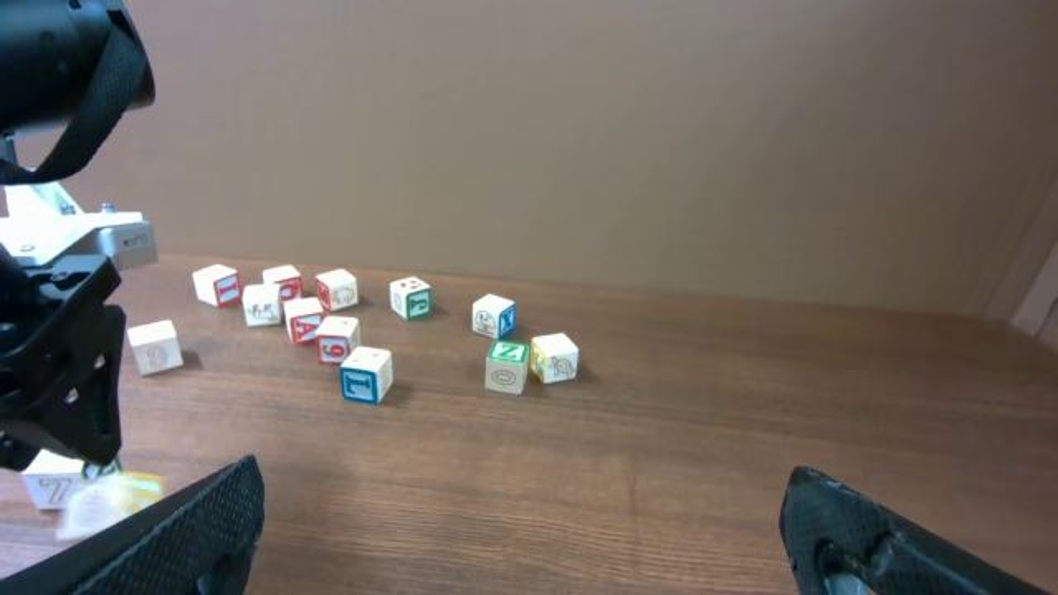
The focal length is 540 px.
Does the left side of the frame lie nearer to the bird cube located at (366, 374) than the right side does?
Answer: yes
From the camera's view, the space between the blue-lettered cube located at (493, 308) and the baseball cube located at (219, 286) lies on which side of the baseball cube located at (219, 286), left or right?
Answer: right
Suppose the blue-lettered cube located at (493, 308) and the baseball cube located at (219, 286) trade spots. Would the blue-lettered cube located at (493, 308) then be the one farther left in the image?
Answer: yes
Suppose the bird cube located at (366, 374) moved straight down the image without any sideways drift. Would it end up in the left half of the frame?
Answer: yes
